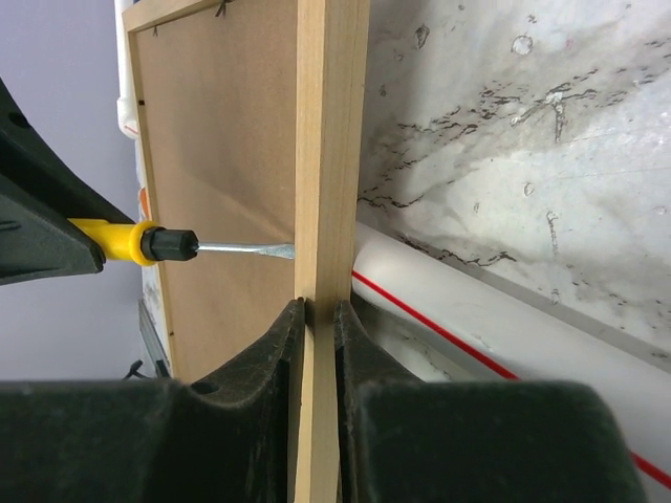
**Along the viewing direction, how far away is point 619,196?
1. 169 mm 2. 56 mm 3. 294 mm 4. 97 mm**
4

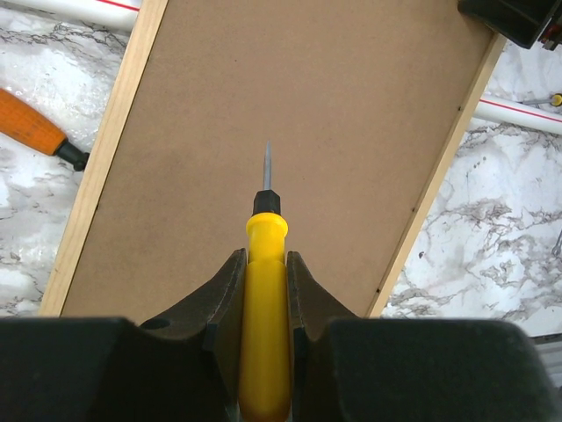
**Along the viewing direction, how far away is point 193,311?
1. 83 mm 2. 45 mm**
1

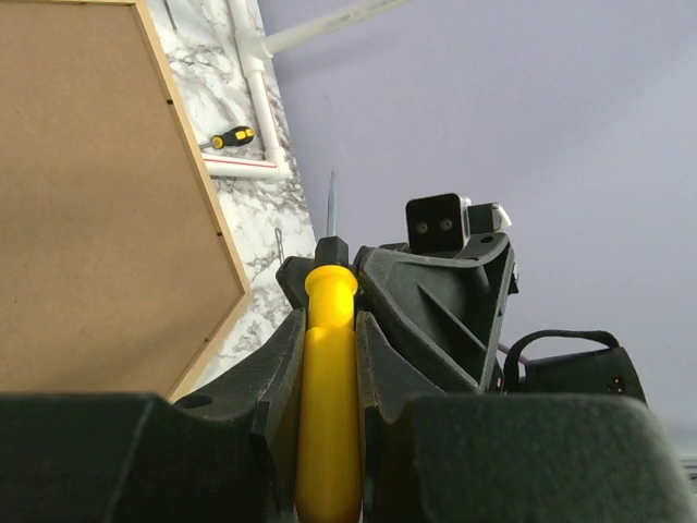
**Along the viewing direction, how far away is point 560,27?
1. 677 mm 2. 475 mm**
1

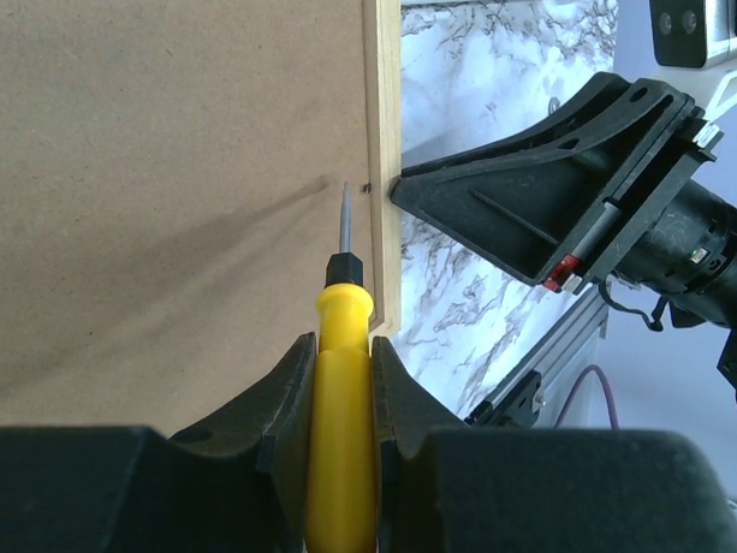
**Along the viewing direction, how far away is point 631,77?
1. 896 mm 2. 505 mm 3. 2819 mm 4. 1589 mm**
2

